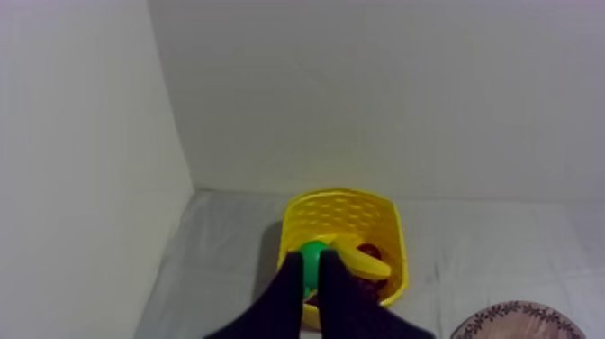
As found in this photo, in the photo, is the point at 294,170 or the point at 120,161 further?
the point at 294,170

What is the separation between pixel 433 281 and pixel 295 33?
19.43 inches

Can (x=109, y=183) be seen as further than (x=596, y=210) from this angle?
No

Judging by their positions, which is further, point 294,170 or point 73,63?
point 294,170

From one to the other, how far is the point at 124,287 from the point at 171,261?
142mm

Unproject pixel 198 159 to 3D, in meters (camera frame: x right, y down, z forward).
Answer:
(-0.226, -0.030, 0.740)

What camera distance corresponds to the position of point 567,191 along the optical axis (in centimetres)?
65.8

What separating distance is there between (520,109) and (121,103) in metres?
0.718

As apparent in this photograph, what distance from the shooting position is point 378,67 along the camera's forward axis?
22.49 inches

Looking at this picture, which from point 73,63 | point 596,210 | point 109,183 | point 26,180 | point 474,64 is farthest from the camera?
point 596,210

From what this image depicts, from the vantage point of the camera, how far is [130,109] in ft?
1.734

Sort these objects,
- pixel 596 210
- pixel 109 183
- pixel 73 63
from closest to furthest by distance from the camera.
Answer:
1. pixel 73 63
2. pixel 109 183
3. pixel 596 210

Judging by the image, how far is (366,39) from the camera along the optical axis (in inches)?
21.41

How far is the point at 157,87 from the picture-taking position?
1.988ft

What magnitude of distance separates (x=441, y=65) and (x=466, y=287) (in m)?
0.394

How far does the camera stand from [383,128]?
2.104ft

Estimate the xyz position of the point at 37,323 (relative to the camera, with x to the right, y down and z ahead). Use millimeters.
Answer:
(-324, 184, 306)

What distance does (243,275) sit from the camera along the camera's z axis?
1.994 feet

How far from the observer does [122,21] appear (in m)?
0.480

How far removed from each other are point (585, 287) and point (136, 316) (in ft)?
2.782

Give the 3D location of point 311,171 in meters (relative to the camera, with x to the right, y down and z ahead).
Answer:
(0.021, -0.003, 0.723)

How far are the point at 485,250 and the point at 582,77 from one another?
0.401 meters

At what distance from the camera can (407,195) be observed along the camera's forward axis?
727 mm
